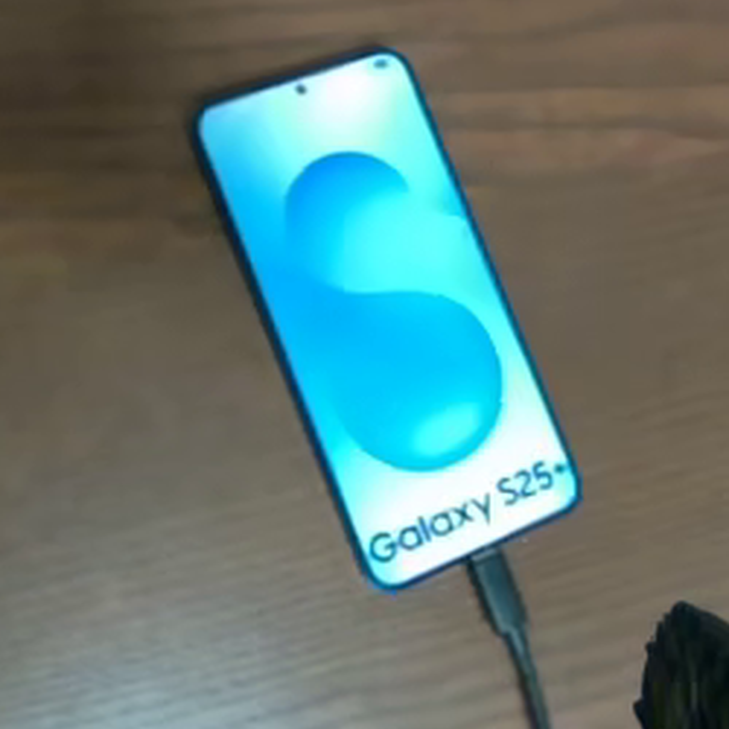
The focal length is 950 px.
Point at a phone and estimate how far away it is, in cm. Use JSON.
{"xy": [415, 383], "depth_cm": 28.8}
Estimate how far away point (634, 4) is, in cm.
33.8
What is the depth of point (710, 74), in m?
0.340
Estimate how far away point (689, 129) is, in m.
0.334
